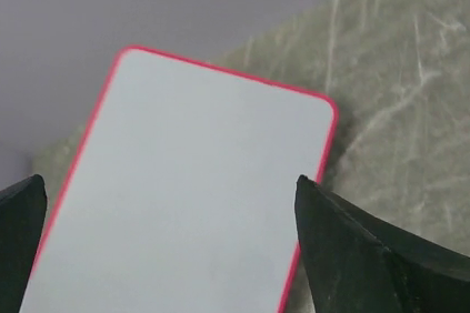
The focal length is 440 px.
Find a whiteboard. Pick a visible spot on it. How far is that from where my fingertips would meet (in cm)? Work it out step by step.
Where the fingertips would meet: at (167, 189), depth ≈ 14.9 cm
Whiteboard: at (166, 268), depth ≈ 51.7 cm
Forward = object depth - fingertip depth = 51.7 - 14.9 = 36.8 cm
Right of the fingertips ≈ -1.5 cm
Down from the fingertips ≈ 13.9 cm
Distance = sqrt(forward^2 + right^2 + down^2) = sqrt(36.8^2 + (-1.5)^2 + 13.9^2) = 39.4 cm
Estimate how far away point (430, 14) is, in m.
0.54
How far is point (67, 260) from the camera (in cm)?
53.5
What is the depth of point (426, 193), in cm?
46.2
